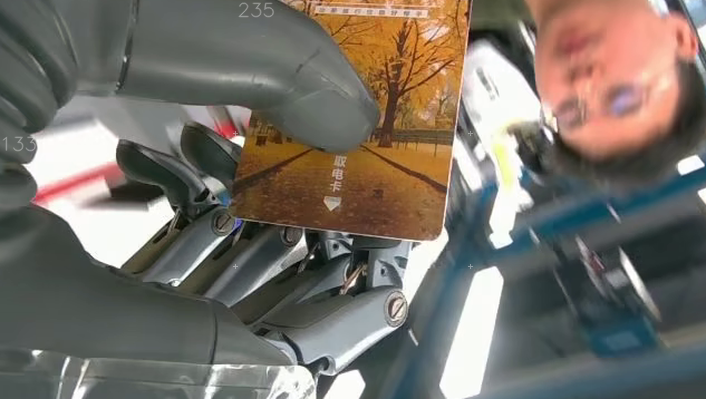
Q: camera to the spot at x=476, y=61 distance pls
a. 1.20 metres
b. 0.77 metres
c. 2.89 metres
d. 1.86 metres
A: d. 1.86 metres
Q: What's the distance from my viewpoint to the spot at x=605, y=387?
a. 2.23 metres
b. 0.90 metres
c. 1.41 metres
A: a. 2.23 metres
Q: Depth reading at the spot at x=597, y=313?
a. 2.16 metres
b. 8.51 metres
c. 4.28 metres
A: a. 2.16 metres
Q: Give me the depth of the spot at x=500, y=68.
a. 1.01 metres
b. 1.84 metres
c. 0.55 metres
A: b. 1.84 metres
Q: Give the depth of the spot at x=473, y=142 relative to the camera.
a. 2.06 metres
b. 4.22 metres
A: a. 2.06 metres
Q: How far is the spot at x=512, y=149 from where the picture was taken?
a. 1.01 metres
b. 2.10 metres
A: b. 2.10 metres
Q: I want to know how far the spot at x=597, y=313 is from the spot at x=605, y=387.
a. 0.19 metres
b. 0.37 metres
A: b. 0.37 metres
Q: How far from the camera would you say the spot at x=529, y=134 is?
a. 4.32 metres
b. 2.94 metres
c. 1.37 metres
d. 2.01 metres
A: d. 2.01 metres
